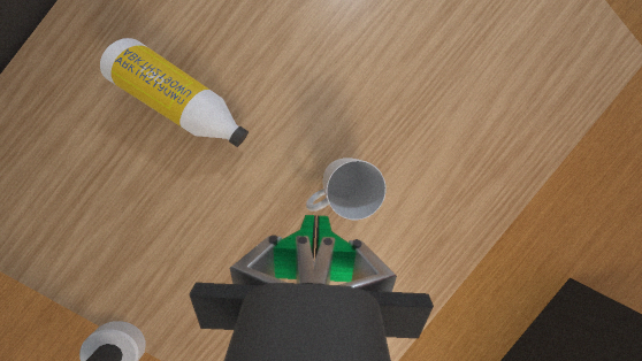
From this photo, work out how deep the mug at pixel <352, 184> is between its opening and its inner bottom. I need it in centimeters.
9.2
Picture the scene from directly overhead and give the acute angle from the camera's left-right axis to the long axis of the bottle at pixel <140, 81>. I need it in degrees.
35
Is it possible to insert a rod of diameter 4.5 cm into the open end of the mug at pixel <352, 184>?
Yes.
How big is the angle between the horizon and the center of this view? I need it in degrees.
78
